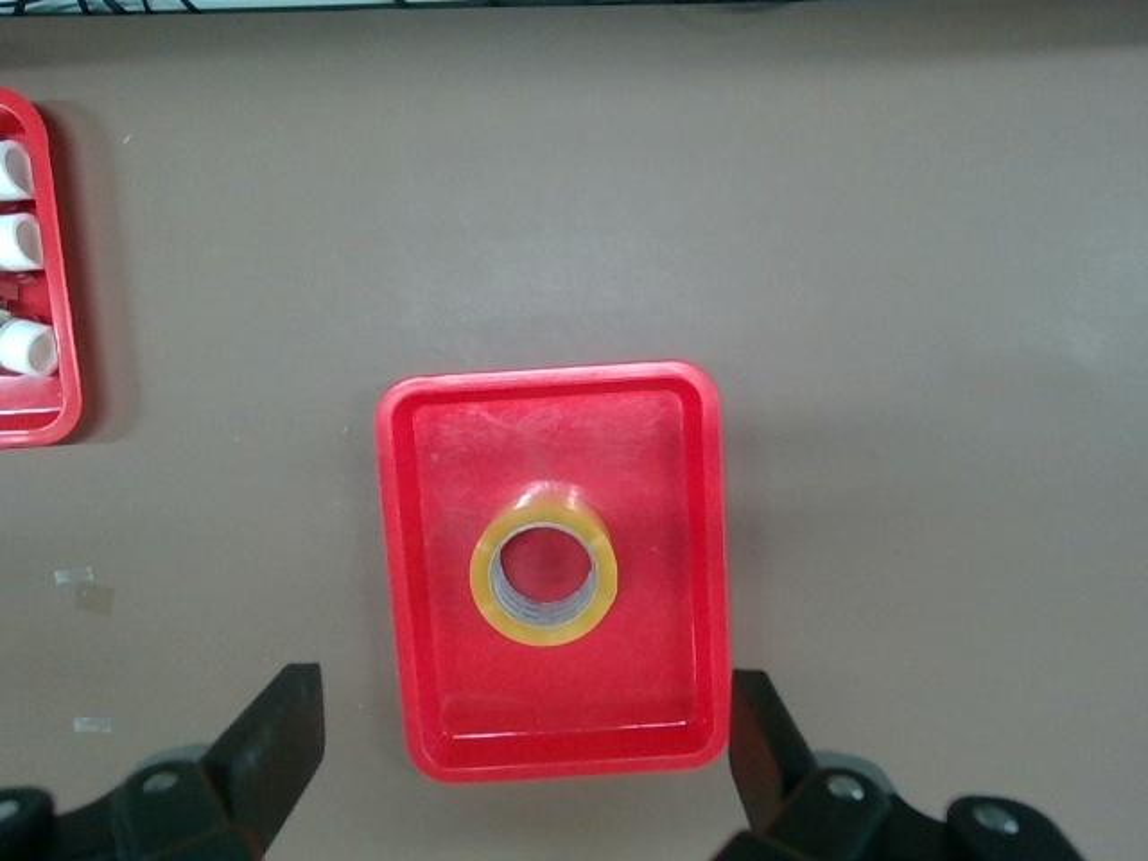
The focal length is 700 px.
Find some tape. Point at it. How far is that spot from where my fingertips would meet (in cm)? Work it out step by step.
Where the fingertips would meet: at (532, 686), depth ≈ 16.4 cm
Tape: at (535, 623), depth ≈ 53.4 cm
Forward = object depth - fingertip depth = 53.4 - 16.4 = 37.0 cm
Right of the fingertips ≈ -2.2 cm
Down from the fingertips ≈ 8.6 cm
Total distance = sqrt(forward^2 + right^2 + down^2) = sqrt(37.0^2 + (-2.2)^2 + 8.6^2) = 38.0 cm
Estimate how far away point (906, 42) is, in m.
0.532
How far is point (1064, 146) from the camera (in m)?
0.541
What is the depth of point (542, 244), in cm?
54.8
